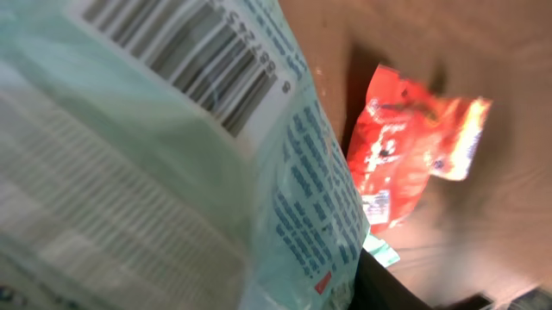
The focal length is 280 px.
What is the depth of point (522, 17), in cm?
33.2
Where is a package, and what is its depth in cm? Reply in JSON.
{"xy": [417, 133], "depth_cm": 23.1}
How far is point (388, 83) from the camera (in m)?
0.212
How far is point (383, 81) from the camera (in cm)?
20.7
